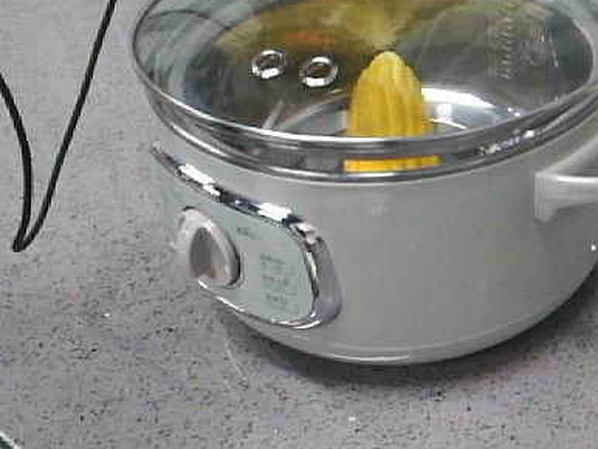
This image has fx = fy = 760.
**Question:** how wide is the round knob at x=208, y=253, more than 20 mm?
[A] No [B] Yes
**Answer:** [B] Yes

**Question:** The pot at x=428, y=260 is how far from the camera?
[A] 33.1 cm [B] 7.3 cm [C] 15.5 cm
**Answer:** [A] 33.1 cm

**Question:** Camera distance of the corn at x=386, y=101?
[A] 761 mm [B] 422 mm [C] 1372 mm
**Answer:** [B] 422 mm

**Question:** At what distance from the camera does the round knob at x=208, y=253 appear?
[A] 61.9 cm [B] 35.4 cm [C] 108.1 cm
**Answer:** [B] 35.4 cm

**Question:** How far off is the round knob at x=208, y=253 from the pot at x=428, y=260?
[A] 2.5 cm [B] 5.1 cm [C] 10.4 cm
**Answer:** [C] 10.4 cm

